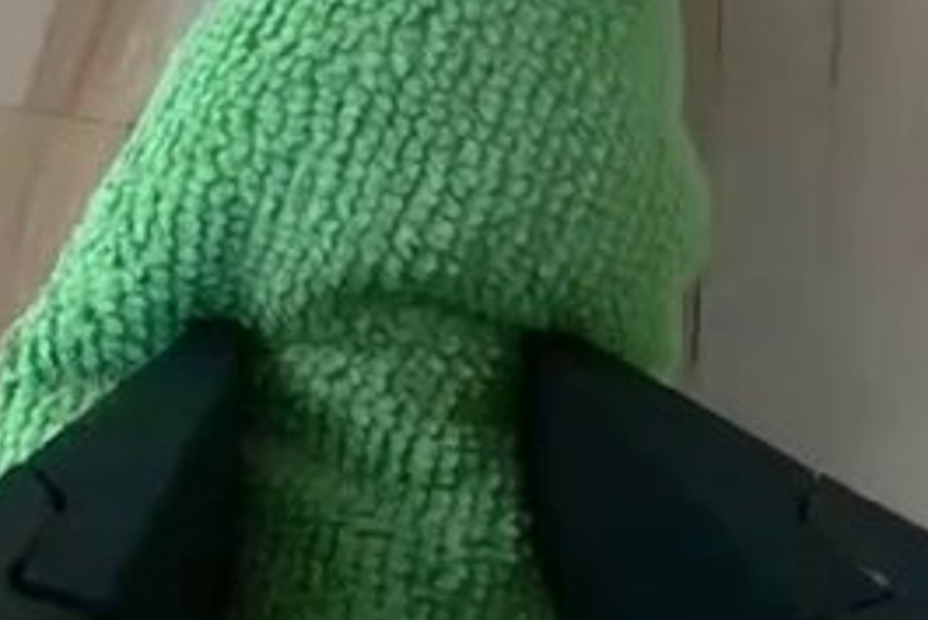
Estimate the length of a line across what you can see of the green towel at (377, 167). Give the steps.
Physical size ≈ 5.4 cm
Opposite edges: (143, 125), (701, 227)
Size in the image = √((701 − 143)² + (227 − 125)²) = 567 px
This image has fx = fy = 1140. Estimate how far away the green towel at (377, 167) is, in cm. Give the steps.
Distance = focal length × physical size / size in the image = 1140 × 5.4 / 567 = 10.9 cm
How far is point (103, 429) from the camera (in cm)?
8.1
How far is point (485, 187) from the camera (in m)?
0.10
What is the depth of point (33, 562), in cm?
6.3
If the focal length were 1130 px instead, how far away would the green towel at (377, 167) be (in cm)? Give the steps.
Distance = focal length × physical size / size in the image = 1130 × 5.4 / 567 = 10.8 cm
